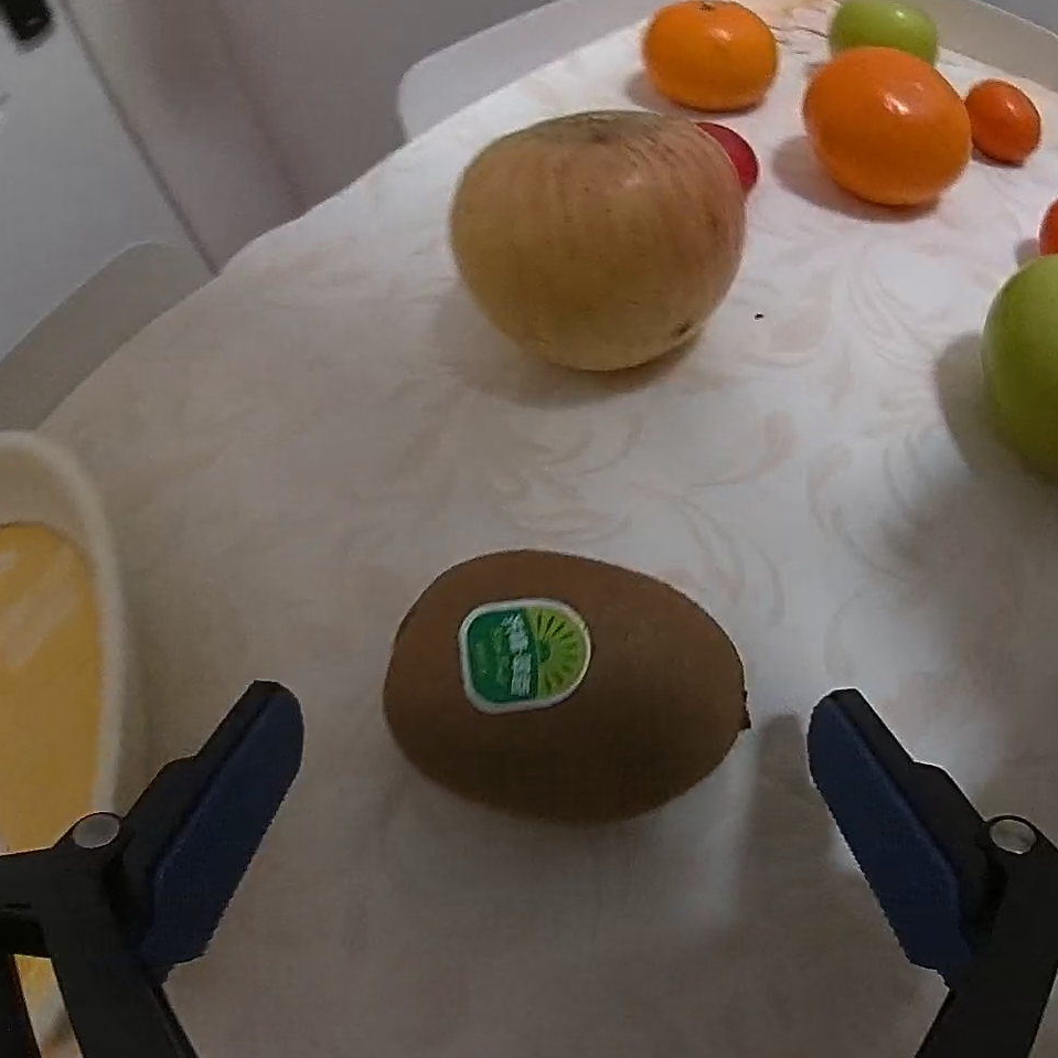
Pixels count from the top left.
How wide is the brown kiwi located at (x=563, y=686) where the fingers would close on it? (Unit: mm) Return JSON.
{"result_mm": 63}
